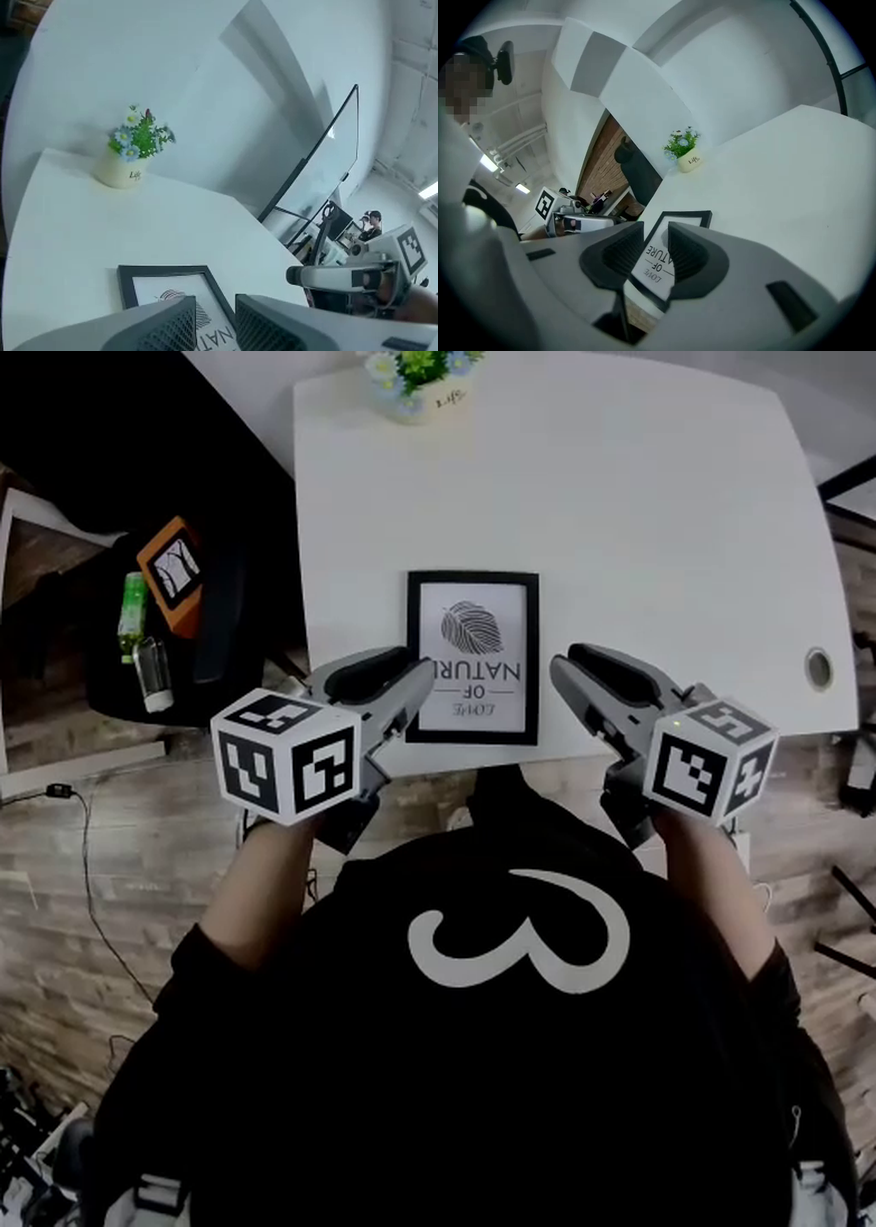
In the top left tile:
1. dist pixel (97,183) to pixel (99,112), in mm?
About 191 mm
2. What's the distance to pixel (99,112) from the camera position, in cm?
About 38.0 cm
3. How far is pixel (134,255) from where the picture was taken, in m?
About 0.215 m
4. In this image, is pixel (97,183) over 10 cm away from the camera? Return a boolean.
True
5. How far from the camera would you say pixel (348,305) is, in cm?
About 14.3 cm
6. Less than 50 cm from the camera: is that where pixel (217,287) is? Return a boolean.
True
